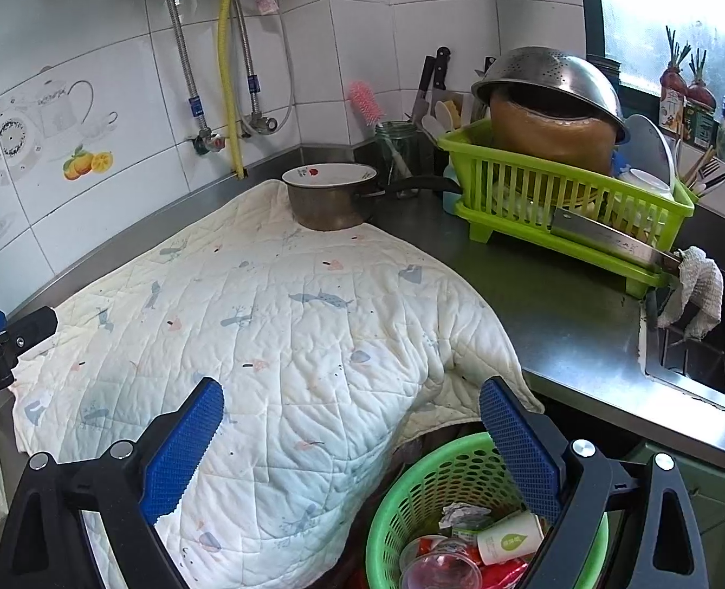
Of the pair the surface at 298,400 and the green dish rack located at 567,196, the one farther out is the green dish rack located at 567,196.
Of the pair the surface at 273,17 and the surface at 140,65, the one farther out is the surface at 273,17.
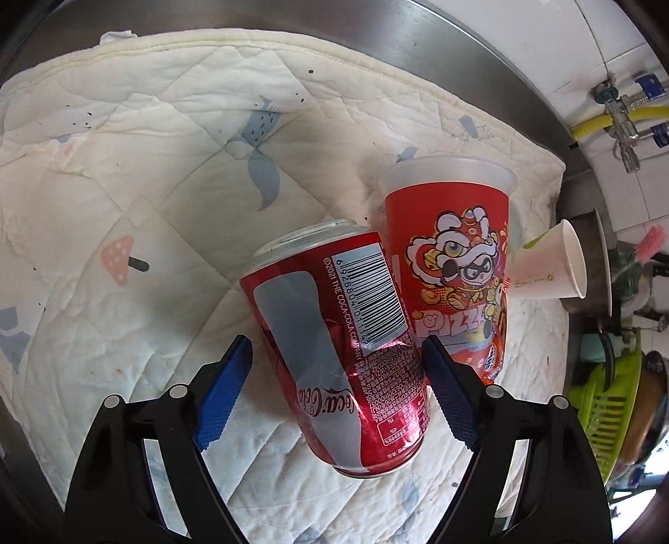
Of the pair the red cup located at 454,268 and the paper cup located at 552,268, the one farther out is the paper cup.
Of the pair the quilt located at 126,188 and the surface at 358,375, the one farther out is the quilt located at 126,188.
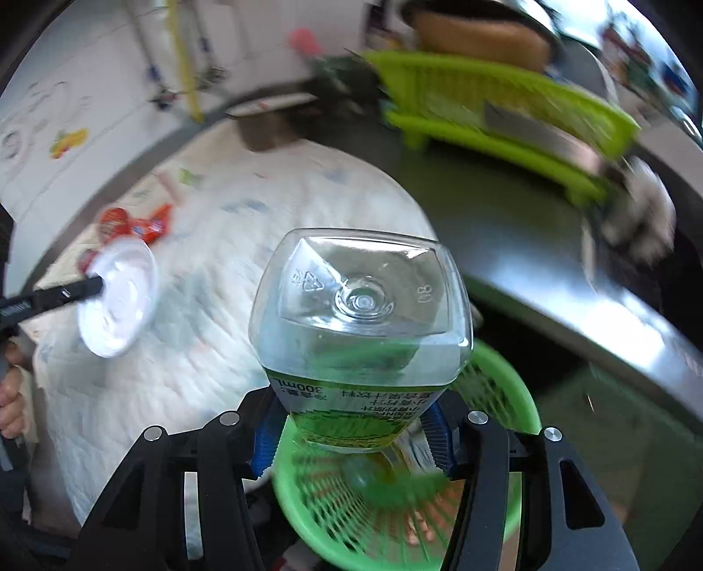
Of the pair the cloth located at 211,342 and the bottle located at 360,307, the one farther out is the cloth.
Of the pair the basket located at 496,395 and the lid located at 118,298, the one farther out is the basket.
